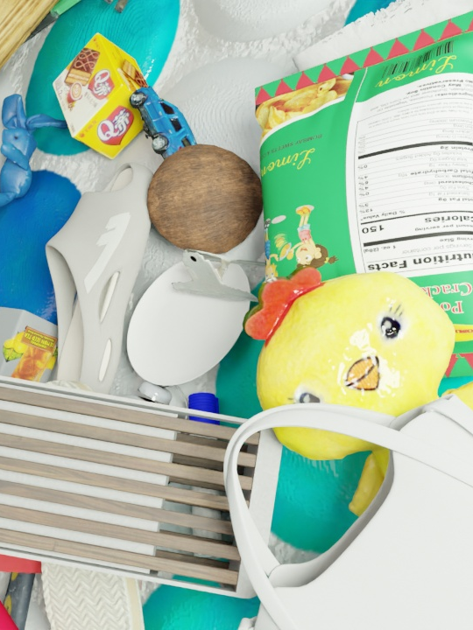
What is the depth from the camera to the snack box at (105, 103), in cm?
89.6
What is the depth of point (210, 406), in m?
0.66
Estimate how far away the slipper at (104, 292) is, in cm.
79.3
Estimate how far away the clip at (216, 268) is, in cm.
70.9
